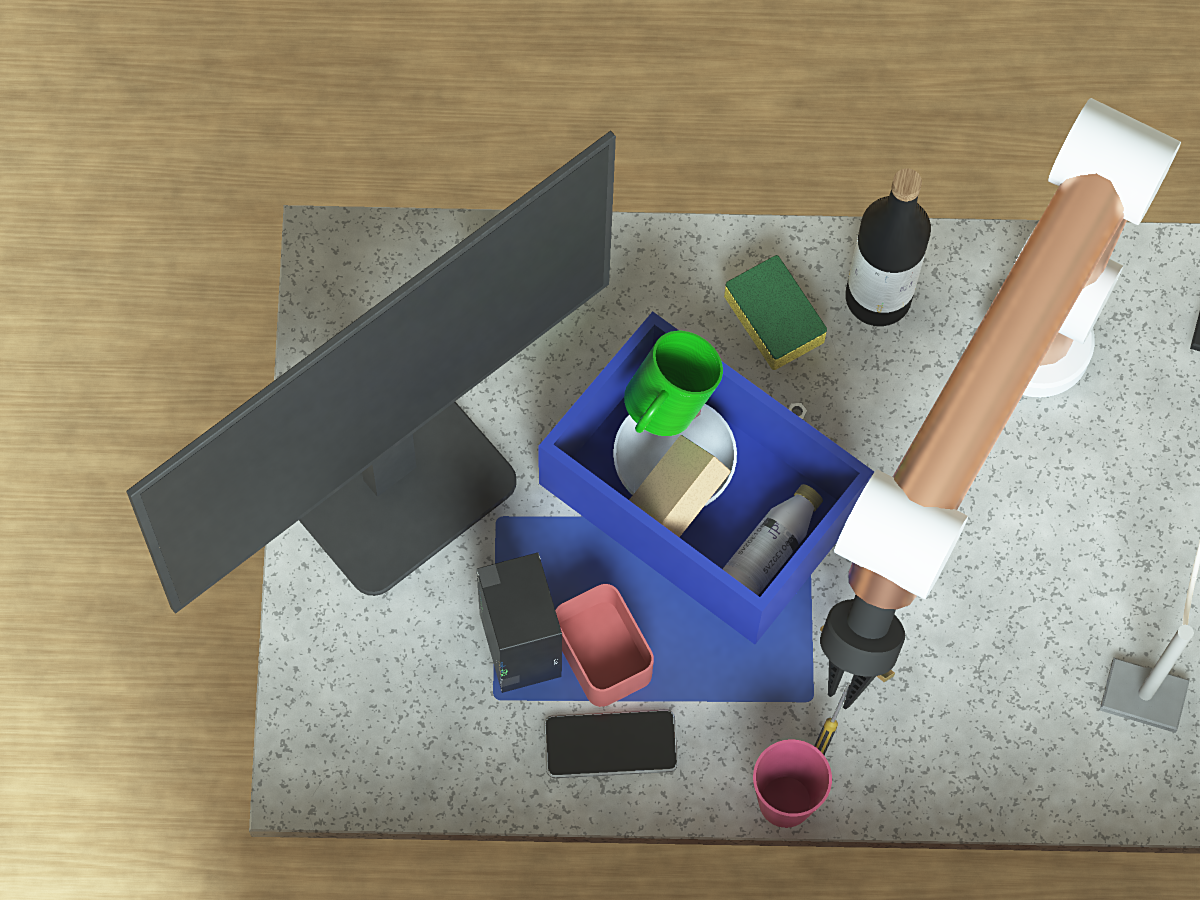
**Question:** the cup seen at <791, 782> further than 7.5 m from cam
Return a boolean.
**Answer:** False

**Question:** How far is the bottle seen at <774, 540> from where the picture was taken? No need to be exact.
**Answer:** 3.3 m.

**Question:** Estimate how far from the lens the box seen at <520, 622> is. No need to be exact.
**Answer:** 3.2 m.

